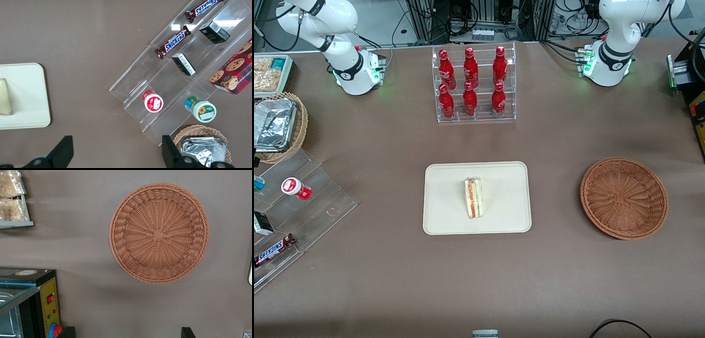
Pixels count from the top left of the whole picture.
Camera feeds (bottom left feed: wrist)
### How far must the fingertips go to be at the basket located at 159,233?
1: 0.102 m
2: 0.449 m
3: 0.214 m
2

